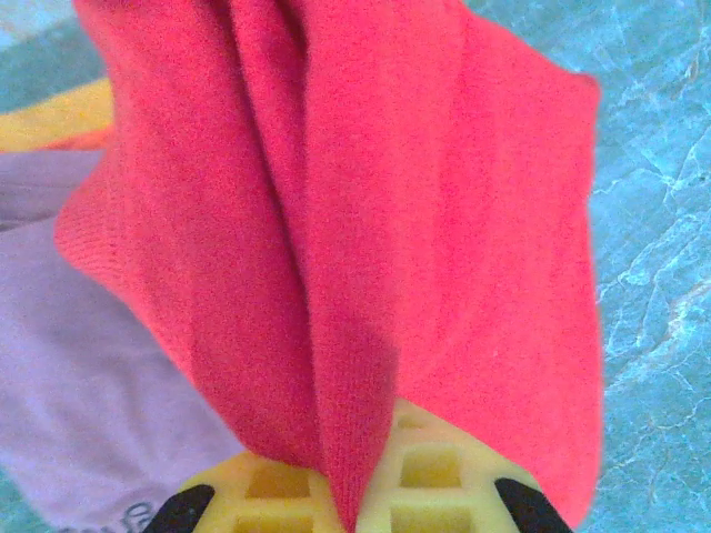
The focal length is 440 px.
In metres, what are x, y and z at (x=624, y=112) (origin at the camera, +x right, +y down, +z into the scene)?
(0.134, -0.075, 0.211)

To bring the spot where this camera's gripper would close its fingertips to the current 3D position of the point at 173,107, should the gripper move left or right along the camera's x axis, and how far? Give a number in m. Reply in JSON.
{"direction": "left", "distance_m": 0.037}

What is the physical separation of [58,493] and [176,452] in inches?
2.25

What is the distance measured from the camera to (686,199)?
0.20m

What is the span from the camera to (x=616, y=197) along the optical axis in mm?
212

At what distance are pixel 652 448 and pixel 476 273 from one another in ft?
0.42

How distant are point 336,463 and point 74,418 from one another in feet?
0.57

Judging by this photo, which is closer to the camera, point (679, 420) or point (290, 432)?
point (290, 432)

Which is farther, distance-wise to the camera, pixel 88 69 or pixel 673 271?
pixel 88 69

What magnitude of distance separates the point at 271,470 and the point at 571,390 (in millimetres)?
187

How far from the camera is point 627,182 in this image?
211 mm

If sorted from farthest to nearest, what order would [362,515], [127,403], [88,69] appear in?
[88,69] → [127,403] → [362,515]

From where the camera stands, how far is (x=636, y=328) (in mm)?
211

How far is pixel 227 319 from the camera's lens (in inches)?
3.23

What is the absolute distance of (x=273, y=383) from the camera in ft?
0.26

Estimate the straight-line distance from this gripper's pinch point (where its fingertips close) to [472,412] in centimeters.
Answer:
11.6

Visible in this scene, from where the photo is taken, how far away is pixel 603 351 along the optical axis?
214 millimetres

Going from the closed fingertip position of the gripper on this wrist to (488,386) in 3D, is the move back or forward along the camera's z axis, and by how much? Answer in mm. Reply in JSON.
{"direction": "forward", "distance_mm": 101}

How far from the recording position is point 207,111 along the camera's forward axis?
8.9 cm

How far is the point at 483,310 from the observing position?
0.19 meters

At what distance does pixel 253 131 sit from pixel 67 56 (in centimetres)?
29.2

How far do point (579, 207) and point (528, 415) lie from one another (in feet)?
0.34

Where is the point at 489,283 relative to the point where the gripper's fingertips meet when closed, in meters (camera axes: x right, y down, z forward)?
(0.060, -0.028, 0.097)

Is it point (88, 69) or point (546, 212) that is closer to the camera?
point (546, 212)

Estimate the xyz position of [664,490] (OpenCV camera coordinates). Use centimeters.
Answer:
(15.2, 10.7, 20.9)

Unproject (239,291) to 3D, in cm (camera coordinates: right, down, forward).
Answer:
(-2.1, 0.5, 8.3)

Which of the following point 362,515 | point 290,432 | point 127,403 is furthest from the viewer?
point 127,403
